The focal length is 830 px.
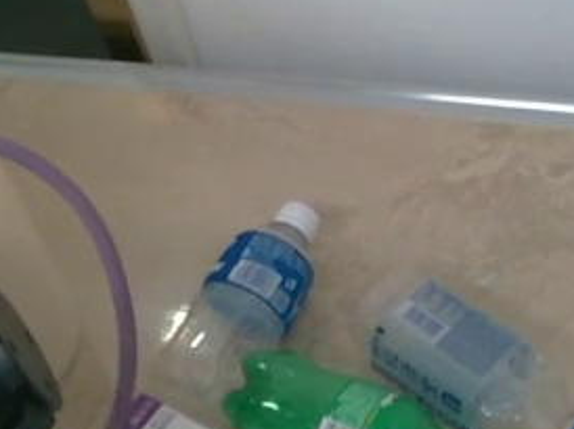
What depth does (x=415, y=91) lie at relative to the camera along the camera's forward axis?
0.71 m

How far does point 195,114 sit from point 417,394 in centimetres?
37.5

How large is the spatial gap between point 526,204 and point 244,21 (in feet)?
1.20

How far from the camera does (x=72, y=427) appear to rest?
21.39 inches

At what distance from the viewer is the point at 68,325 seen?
1.893ft

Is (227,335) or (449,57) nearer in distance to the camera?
(227,335)

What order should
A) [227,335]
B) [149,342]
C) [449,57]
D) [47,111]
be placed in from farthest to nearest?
[47,111], [449,57], [149,342], [227,335]

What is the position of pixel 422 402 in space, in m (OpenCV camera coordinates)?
(0.078, 0.109, 0.478)

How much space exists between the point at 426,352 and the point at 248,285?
4.77 inches

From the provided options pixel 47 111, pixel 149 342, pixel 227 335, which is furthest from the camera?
pixel 47 111

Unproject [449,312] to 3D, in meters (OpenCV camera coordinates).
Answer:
(0.093, 0.057, 0.479)

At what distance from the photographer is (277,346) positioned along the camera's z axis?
20.90 inches

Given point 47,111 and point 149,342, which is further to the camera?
point 47,111

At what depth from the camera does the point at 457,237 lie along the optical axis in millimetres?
588

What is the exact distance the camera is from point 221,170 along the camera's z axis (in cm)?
69.4

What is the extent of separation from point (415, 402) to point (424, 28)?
0.40 metres

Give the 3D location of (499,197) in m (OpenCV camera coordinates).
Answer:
(0.154, -0.012, 0.606)

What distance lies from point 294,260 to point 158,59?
0.46 m

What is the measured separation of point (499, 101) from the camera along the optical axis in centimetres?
68.1

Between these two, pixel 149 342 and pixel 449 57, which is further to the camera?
pixel 449 57

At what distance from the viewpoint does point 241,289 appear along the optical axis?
52.1 centimetres

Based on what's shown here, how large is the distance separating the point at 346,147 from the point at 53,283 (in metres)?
0.26

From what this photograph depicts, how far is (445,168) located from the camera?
25.16 inches
